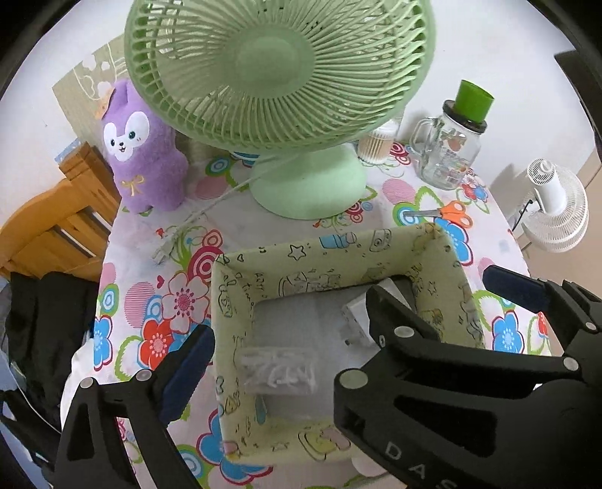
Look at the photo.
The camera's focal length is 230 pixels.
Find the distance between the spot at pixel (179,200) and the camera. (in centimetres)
31.2 cm
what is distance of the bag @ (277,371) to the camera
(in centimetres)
14.4 cm
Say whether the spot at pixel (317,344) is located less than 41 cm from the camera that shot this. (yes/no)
yes
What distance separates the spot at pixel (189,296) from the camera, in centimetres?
25.2 cm
